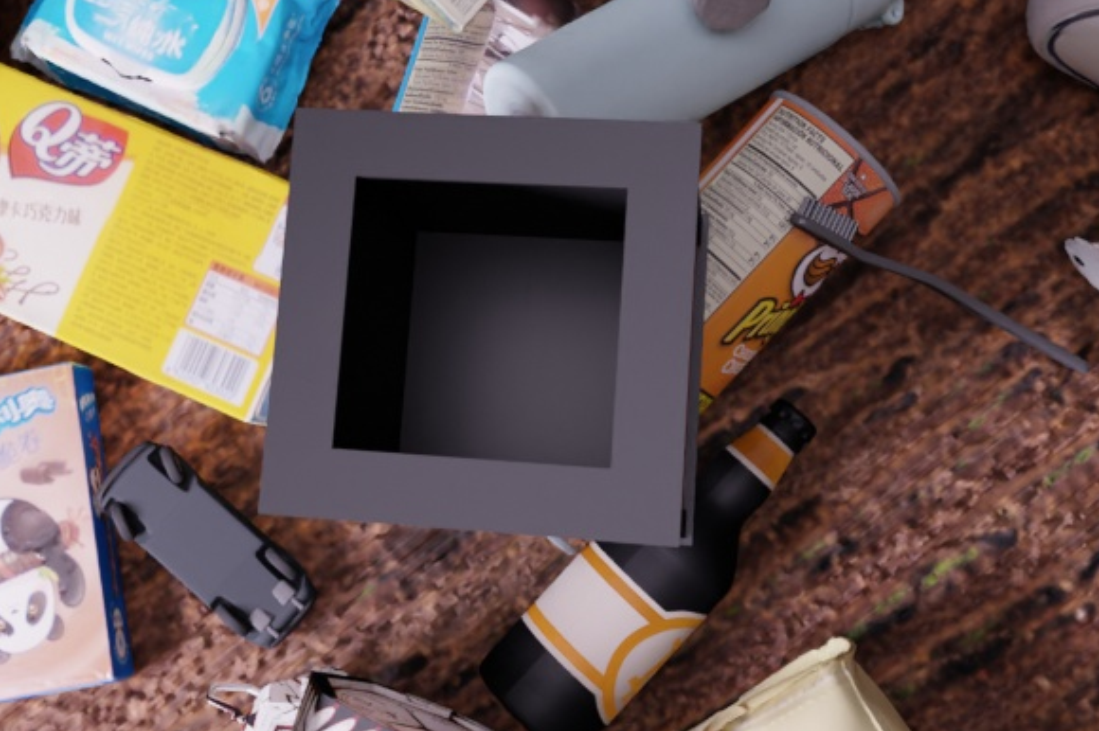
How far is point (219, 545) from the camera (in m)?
0.795
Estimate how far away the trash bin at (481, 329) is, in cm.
66.3
